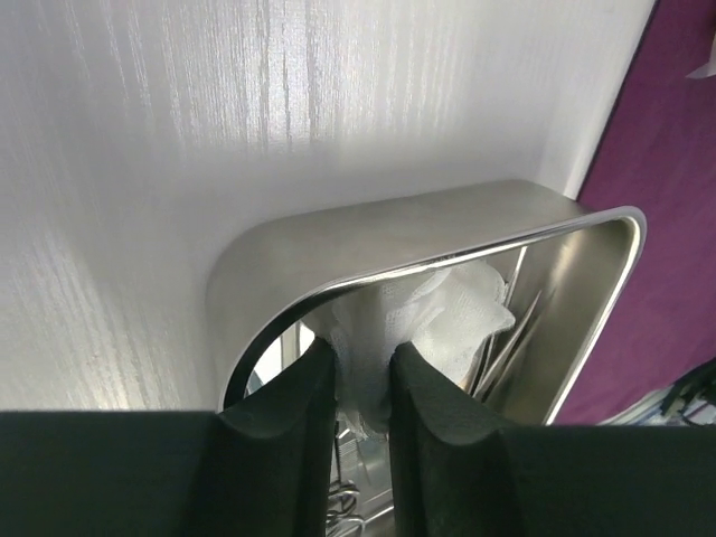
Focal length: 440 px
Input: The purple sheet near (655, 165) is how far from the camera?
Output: 22.2 cm
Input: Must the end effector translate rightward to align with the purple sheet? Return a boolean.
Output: true
